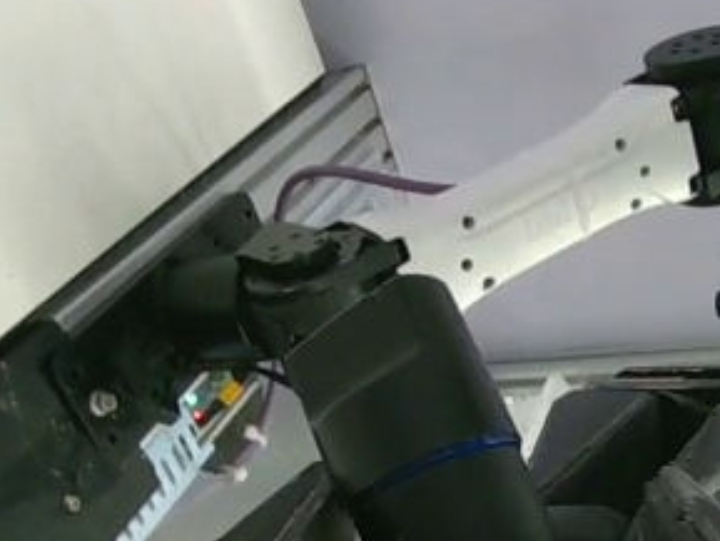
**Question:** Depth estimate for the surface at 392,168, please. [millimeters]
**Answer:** Looks like 841 mm.

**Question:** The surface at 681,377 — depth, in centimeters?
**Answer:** I'd estimate 23 cm.

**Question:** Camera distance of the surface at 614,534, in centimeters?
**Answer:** The depth is 15 cm.

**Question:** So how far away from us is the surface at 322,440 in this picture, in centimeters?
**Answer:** 13 cm or so.

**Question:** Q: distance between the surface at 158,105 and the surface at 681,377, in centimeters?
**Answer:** ~44 cm

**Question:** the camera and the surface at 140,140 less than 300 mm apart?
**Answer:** no

